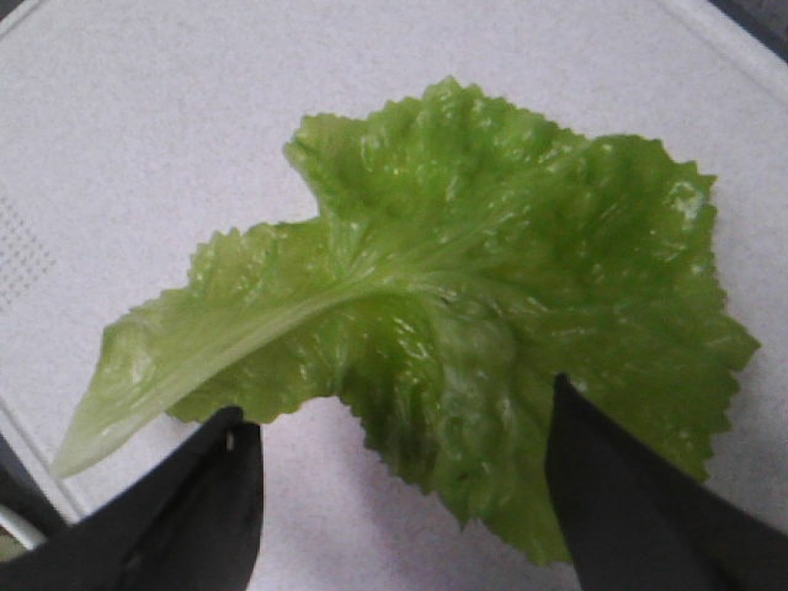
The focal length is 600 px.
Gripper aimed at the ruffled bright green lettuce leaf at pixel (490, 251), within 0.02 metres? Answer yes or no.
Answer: No.
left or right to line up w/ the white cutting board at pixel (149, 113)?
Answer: Should be left.
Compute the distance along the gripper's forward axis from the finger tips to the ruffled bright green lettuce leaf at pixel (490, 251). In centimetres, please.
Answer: 5.0 centimetres along the approach axis.
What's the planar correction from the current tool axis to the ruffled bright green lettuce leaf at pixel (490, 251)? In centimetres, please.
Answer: The gripper should go 2.2 centimetres to the right and 2.4 centimetres up.
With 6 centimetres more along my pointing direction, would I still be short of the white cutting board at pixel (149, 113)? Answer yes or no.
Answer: Yes.
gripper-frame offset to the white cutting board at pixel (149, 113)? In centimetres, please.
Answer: The hand-frame displacement from the fingertips to the white cutting board at pixel (149, 113) is 8.1 centimetres to the left, 5.2 centimetres up and 10.3 centimetres forward.
